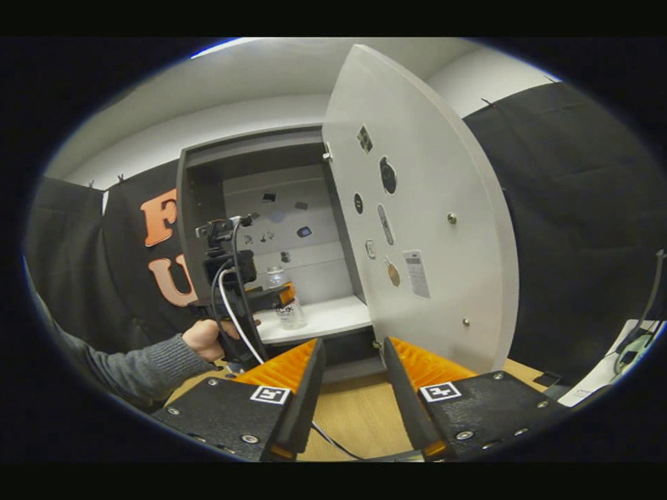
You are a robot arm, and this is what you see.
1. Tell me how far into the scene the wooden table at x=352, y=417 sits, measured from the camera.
0.401 meters
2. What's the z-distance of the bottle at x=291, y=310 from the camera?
0.553 meters
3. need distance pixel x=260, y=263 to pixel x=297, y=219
0.243 meters
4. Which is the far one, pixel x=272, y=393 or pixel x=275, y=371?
pixel x=275, y=371
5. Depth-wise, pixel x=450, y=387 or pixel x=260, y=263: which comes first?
pixel x=450, y=387
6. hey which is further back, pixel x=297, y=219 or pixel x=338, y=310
pixel x=297, y=219
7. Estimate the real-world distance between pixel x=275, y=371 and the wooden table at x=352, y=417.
0.556 meters
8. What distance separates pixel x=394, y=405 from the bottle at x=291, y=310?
0.448 meters
